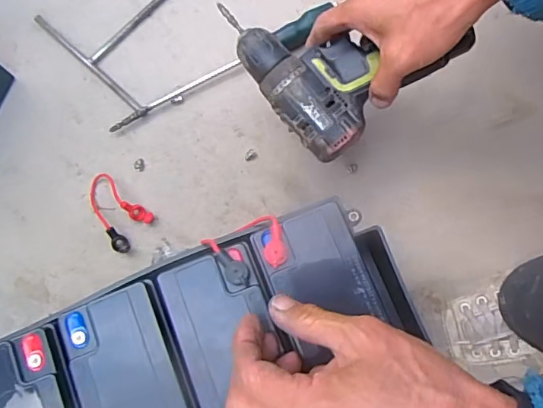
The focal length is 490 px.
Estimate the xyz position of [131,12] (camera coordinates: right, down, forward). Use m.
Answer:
(-0.173, -0.235, 0.607)

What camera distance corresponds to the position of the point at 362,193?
1.810 ft

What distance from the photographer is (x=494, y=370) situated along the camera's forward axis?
18.30 inches

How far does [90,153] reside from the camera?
578mm

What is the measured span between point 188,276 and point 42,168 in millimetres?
306

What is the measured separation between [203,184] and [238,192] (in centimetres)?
4.1

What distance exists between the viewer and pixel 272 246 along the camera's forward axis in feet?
1.200

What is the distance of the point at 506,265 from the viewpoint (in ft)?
1.697

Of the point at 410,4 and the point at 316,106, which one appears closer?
the point at 410,4

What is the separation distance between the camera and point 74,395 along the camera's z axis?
35.5 cm

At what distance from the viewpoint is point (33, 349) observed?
36.0 cm

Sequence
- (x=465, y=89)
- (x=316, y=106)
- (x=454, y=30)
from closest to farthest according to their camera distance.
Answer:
(x=454, y=30) → (x=316, y=106) → (x=465, y=89)

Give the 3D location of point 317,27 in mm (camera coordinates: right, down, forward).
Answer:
(42, -159, 446)

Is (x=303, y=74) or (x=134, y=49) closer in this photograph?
(x=303, y=74)

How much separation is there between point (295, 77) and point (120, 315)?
253 millimetres

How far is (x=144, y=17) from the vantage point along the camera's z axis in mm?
601

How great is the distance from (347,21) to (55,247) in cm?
39.3

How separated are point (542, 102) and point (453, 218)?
17.4 cm

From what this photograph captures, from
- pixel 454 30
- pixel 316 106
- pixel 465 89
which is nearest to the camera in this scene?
pixel 454 30

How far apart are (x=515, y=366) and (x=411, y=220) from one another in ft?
0.572

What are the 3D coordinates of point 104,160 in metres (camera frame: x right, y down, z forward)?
(-0.194, -0.051, 0.573)

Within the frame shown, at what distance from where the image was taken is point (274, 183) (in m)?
0.556
